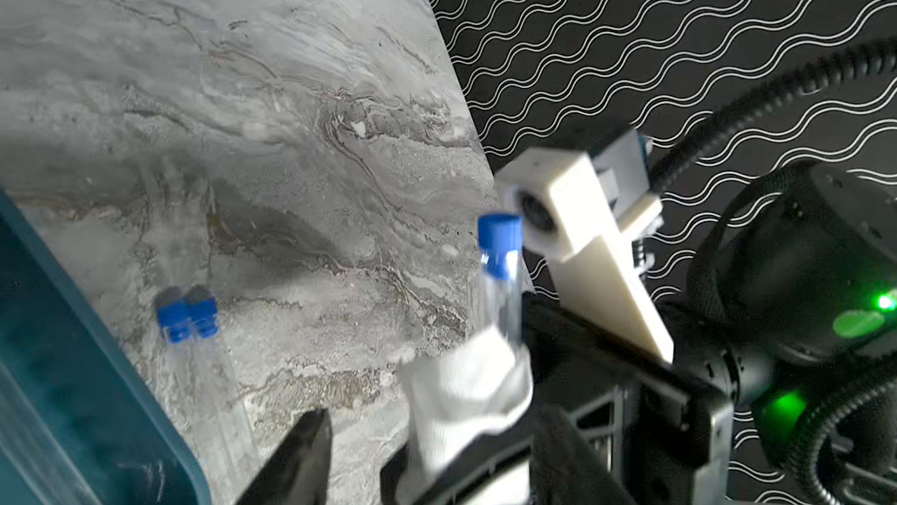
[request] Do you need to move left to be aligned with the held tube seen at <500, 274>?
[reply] no
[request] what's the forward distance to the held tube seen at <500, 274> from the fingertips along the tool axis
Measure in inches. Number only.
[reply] 2.5
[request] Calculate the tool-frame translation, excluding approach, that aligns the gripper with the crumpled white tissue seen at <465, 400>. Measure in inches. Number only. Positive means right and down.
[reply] [0.4, 1.3]
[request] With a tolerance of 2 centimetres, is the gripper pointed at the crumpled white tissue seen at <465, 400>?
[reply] no
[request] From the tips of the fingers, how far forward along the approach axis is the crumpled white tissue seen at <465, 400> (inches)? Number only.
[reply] 1.4
